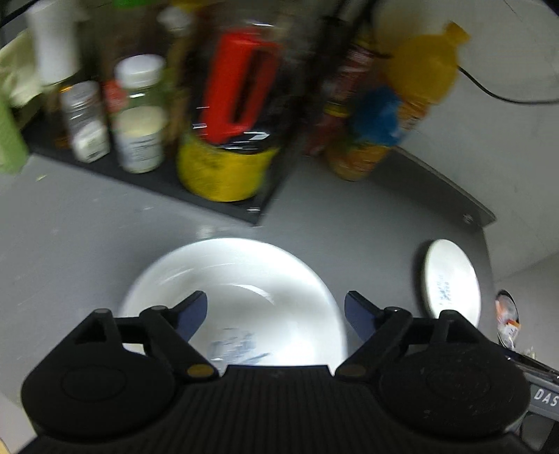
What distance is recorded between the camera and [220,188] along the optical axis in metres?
0.237

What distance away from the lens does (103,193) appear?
9.60 inches

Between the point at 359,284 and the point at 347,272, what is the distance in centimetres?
2.3

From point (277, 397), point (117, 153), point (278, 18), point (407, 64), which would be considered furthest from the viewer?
point (117, 153)

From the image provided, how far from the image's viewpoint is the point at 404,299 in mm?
324

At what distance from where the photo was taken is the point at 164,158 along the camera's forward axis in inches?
10.63

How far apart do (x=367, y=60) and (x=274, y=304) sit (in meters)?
0.284

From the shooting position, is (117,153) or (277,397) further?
(117,153)

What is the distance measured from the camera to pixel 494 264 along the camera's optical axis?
2.110 ft

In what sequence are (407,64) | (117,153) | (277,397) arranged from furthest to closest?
(117,153) → (407,64) → (277,397)

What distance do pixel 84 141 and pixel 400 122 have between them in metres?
0.363

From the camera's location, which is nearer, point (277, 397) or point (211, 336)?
point (277, 397)

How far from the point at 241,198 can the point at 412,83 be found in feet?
0.753

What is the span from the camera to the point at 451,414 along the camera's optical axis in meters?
0.035

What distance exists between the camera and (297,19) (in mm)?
125

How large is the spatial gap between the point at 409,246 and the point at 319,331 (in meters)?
0.234

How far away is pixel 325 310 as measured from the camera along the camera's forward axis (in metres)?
0.233

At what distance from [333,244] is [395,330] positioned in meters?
0.246

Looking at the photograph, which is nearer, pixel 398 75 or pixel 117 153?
pixel 398 75

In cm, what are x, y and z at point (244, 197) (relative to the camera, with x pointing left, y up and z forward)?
(3.2, 3.5, 26.3)

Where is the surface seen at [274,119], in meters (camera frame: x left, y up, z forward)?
(0.001, 0.089, 0.193)

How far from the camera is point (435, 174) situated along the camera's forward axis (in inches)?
16.44

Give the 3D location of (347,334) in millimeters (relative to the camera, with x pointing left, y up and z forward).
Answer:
(-83, -119, 272)
